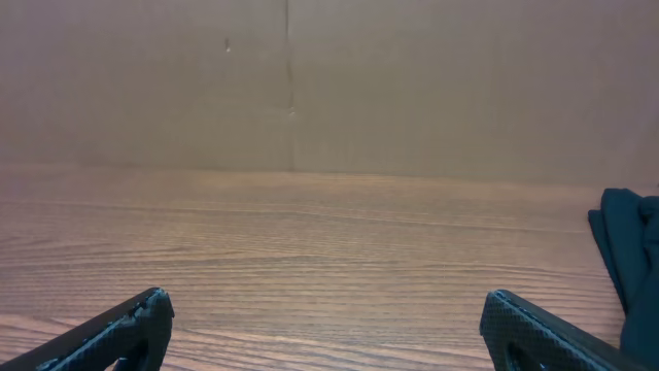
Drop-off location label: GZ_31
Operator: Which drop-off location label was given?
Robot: GZ_31
Operator: Which is farther away in this picture, the spot at (80,332) or the spot at (422,255)?
Robot: The spot at (422,255)
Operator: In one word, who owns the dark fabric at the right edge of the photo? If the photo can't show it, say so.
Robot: Unknown
Operator: Roughly how far is the spot at (80,332) from the brown wall located at (310,82) in the actual scene? A rough figure will do.
Robot: Roughly 21 inches
Operator: At what distance from the camera does the brown wall located at (310,82) appear? A rough figure will do.
Robot: Roughly 22 inches
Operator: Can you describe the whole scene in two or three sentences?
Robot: A wood-grain surface stretches across the view, with a plain greyish-beige wall or panel behind it. Some dark teal fabric lies at the right edge. Two black gripper fingers reach in from the bottom corners.
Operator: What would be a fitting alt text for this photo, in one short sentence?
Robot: A mostly bare wooden surface with dark teal fabric at the right edge and black gripper fingers in front.
